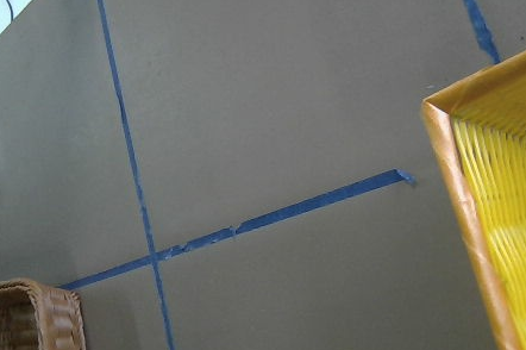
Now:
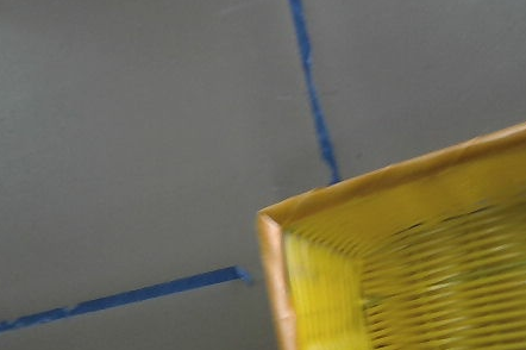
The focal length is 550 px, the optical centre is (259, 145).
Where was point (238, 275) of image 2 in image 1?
[400, 177]
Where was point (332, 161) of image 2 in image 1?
[492, 48]
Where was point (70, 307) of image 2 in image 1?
[236, 227]
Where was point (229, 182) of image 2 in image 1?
[380, 88]
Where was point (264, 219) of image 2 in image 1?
[431, 106]
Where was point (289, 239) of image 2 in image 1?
[459, 126]
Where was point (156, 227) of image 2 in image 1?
[309, 143]
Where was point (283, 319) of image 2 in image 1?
[463, 202]
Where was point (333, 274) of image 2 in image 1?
[508, 159]
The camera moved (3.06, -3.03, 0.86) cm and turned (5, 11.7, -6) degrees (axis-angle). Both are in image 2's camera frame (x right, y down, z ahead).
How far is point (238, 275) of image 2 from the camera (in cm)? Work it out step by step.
Same point in image 1: (400, 177)
Lens distortion: small
Without the rotation = (400, 177) rotated by (-5, -11.7, 6) degrees = (279, 232)
Disparity in y = 232 − 275 = -43 px
Pixels from centre = 232 − 145 = 87 px
Depth = (focal length × move down − pixels from centre × move ahead) / disparity = (550 × (-3.03) − 87 × 0.86) / (-43) = (-1666.5 − 74.82) / (-43) = -1741.32 / (-43) = 40.5 cm
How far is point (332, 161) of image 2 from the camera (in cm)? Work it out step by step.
Same point in image 1: (492, 48)
Lens distortion: small
Without the rotation = (492, 48) rotated by (-5, -11.7, 6) degrees = (373, 119)
Disparity in y = 119 − 161 = -42 px
Pixels from centre = 119 − 145 = -26 px
Depth = (focal length × move down − pixels from centre × move ahead) / disparity = (550 × (-3.03) − (-26) × 0.86) / (-42) = (-1666.5 − (-22.36)) / (-42) = -1644.14 / (-42) = 39.1 cm
